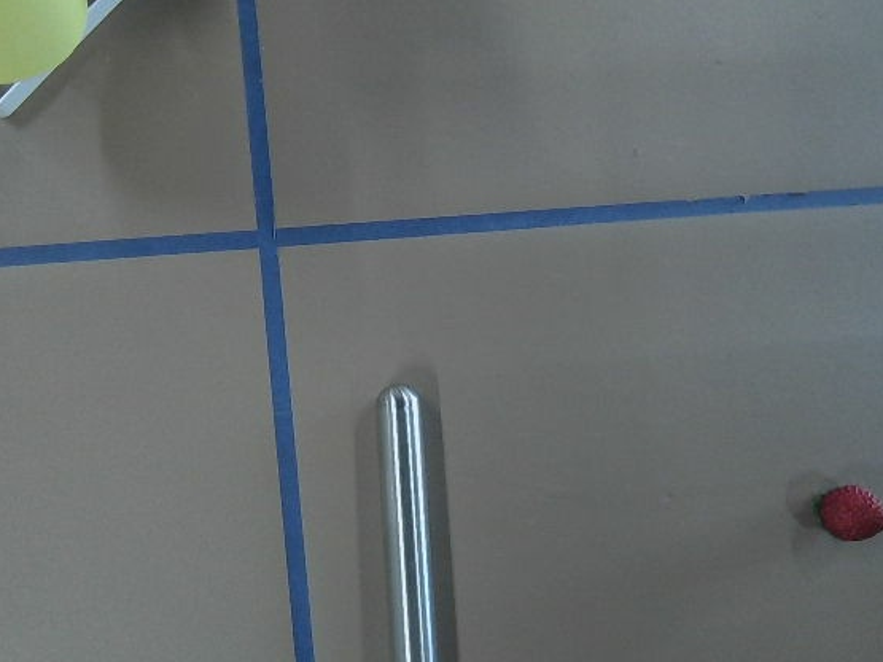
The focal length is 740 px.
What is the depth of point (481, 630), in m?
0.398
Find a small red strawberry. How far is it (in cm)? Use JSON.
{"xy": [851, 511], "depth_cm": 39.6}
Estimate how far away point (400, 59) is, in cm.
39.8
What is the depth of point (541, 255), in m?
0.404
